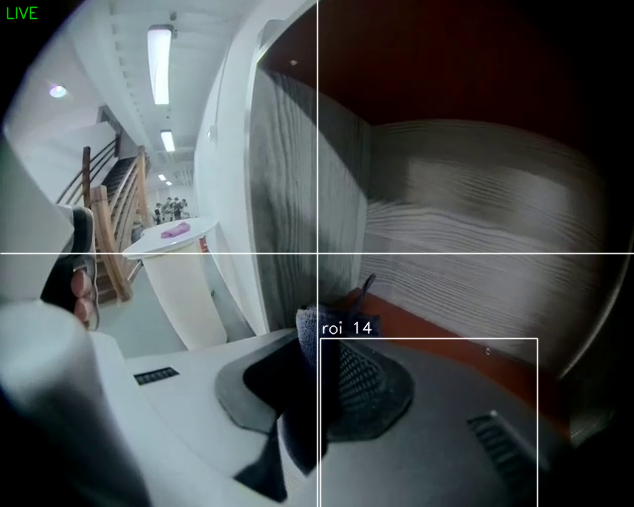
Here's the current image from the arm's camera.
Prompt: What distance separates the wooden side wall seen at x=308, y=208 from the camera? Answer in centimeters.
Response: ~11 cm

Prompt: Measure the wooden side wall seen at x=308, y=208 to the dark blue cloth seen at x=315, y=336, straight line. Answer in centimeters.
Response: ~9 cm

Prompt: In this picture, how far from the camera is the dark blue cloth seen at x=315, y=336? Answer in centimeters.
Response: ~9 cm

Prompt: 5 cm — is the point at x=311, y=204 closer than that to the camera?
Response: no

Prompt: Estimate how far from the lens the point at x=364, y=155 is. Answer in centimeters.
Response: ~14 cm

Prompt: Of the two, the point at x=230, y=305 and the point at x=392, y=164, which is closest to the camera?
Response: the point at x=392, y=164

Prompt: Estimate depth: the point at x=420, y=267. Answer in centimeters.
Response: ~14 cm

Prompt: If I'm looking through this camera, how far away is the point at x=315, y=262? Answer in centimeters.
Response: ~13 cm

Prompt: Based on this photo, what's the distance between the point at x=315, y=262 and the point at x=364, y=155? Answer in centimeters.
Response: ~12 cm

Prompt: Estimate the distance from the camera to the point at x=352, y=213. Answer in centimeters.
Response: ~15 cm

